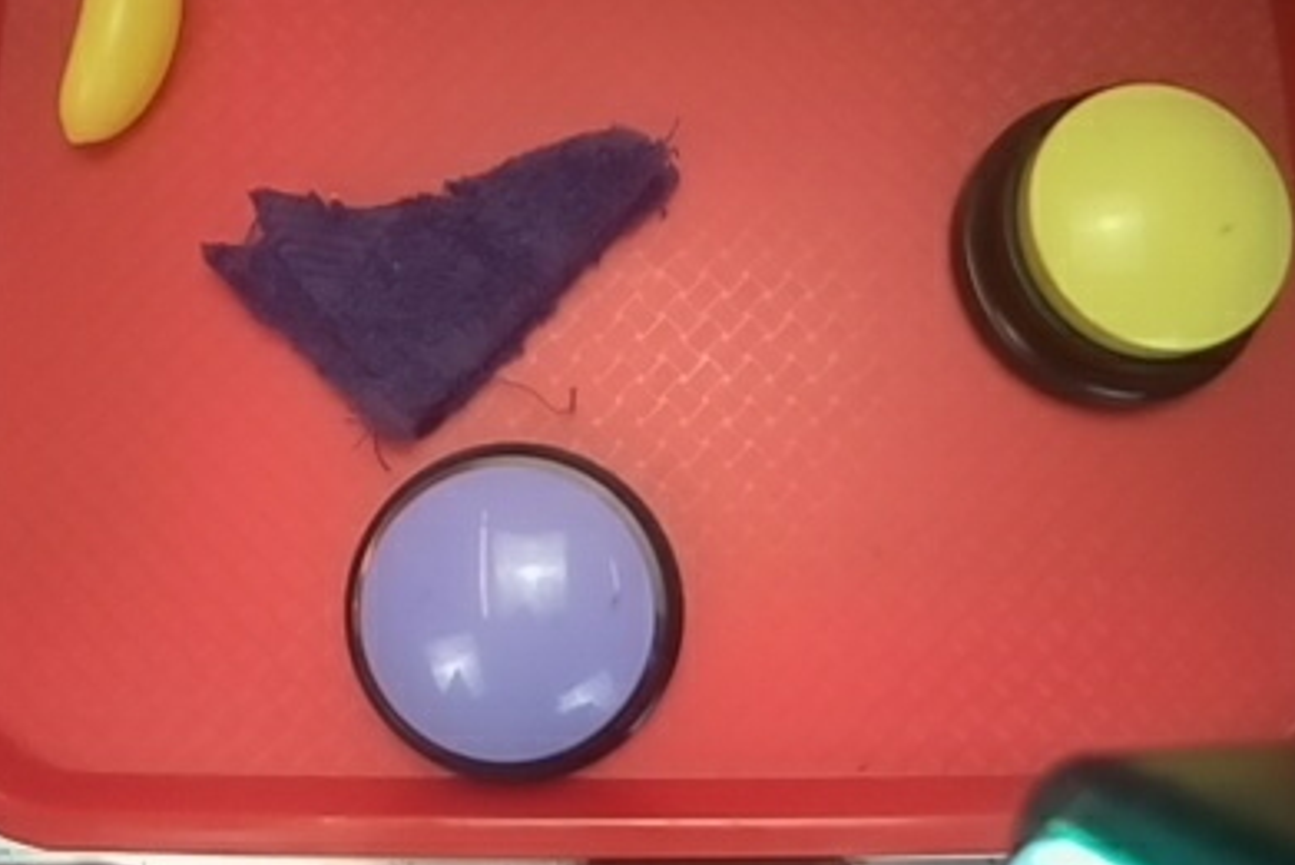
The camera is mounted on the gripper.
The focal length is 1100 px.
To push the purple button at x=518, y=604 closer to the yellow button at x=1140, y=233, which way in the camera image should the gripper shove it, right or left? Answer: right
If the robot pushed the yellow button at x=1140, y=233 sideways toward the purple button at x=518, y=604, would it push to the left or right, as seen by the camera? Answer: left
